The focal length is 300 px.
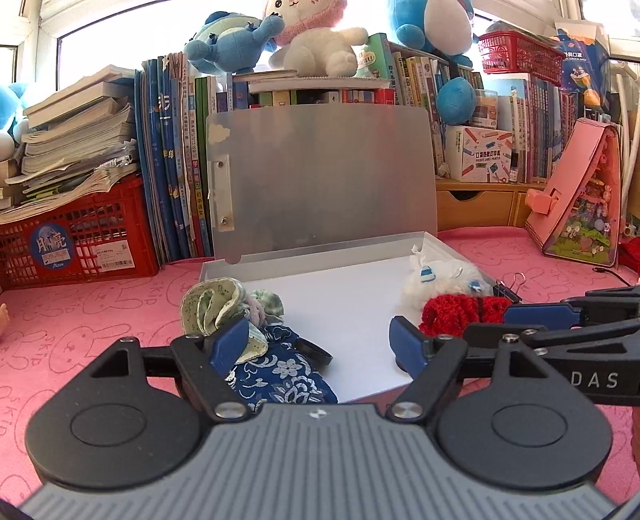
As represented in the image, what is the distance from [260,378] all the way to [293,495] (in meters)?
0.159

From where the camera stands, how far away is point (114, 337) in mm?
258

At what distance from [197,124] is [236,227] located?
0.499 ft

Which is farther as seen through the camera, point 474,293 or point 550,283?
point 550,283

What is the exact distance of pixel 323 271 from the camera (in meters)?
0.377

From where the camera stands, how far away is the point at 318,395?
17.5 centimetres

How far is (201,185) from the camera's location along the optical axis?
14.93 inches

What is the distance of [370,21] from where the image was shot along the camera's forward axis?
425 mm

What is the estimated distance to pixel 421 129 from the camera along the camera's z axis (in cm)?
39.8

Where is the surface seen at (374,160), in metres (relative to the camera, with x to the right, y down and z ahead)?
(0.077, -0.128, 0.402)

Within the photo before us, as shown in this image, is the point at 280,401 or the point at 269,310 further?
the point at 269,310

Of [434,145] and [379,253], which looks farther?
[434,145]

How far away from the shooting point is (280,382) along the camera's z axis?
0.183 metres

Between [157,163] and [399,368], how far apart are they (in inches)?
14.75

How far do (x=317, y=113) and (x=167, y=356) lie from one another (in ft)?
1.214

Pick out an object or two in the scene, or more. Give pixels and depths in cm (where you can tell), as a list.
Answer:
- red crate (80, 244): 33.9 cm
- pink toy house (580, 200)
- flat grey box (224, 268): 34.8 cm
- blue flowered cloth (280, 376): 18.7 cm

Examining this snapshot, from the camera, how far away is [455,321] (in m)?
0.222

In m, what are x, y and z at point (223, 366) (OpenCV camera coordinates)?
(-0.037, 0.044, 0.105)
